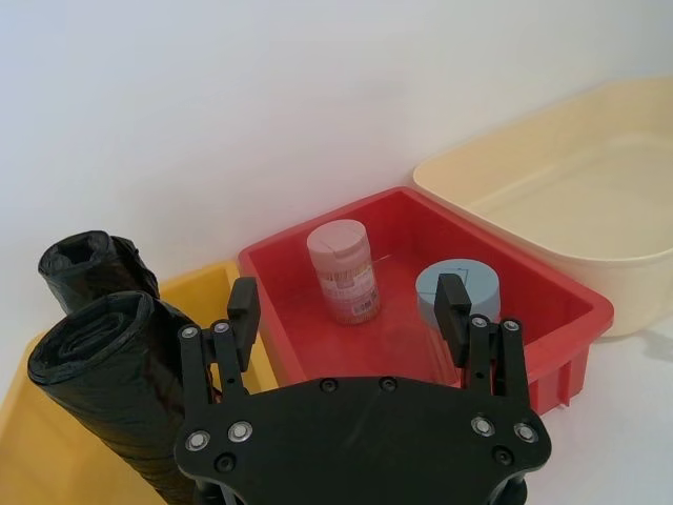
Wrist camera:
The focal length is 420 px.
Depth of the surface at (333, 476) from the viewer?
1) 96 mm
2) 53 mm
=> 1
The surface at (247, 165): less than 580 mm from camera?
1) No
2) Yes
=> 2
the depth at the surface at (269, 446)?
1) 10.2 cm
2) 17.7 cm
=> 1
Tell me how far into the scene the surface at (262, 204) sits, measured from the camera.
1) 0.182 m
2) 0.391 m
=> 2
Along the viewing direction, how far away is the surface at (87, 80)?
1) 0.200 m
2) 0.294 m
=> 2
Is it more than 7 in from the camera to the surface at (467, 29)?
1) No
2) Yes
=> 2
